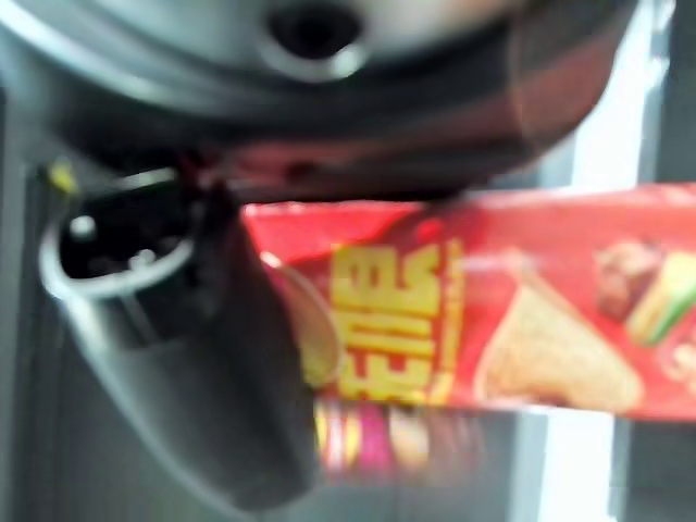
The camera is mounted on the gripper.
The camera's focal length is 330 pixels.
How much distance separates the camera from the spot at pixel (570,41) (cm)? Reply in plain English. The camera sees the spot at pixel (570,41) at a depth of 5.1cm.
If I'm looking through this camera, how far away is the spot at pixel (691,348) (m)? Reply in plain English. The depth of the spot at pixel (691,348) is 0.074m.
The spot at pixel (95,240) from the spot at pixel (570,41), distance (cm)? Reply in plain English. The 3D distance between the spot at pixel (95,240) and the spot at pixel (570,41) comes to 8.5cm.
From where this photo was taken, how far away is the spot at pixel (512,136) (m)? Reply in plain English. Looking through the camera, the spot at pixel (512,136) is about 0.061m away.
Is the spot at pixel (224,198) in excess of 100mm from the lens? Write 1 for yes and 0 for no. 0
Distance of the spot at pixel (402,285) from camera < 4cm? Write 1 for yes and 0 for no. 0
